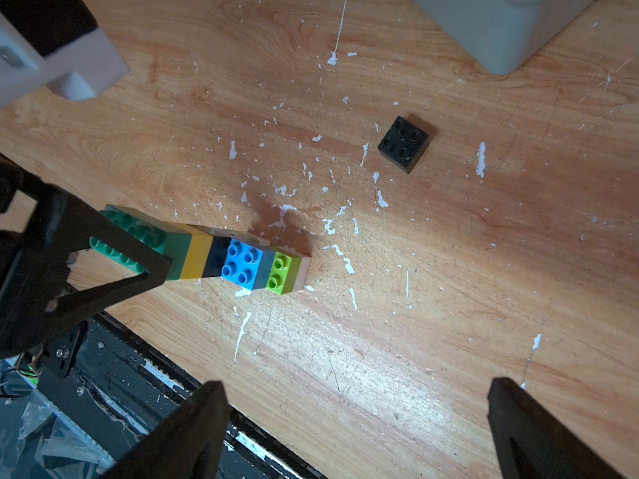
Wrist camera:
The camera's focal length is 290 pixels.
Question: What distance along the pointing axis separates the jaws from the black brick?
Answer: The remaining forward travel before the fingers are even with the black brick is 18.4 centimetres.

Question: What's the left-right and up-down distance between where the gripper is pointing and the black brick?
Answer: Aiming the tool tip at the black brick without moving forward requires 3.7 centimetres right and 4.2 centimetres up.

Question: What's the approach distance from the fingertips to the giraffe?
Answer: The axial distance from the jaws to the giraffe is 13.5 centimetres.

